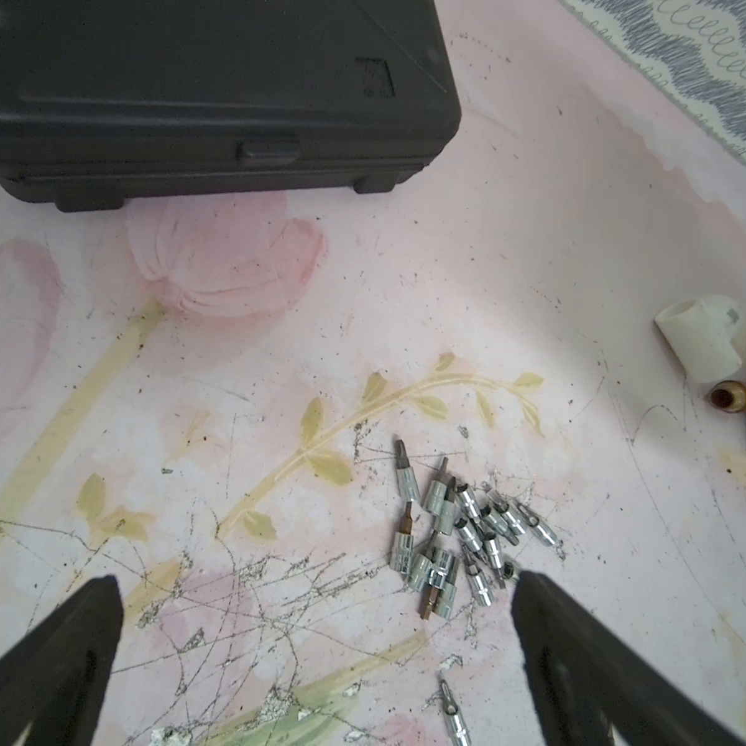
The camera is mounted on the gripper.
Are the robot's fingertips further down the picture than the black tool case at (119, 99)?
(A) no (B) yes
(B) yes

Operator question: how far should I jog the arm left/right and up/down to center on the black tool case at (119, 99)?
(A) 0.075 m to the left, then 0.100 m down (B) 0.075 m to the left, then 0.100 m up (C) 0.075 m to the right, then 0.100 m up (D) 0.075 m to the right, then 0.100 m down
(B) 0.075 m to the left, then 0.100 m up

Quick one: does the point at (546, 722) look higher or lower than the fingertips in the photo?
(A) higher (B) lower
(B) lower

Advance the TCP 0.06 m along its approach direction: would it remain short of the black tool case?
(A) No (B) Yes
(B) Yes

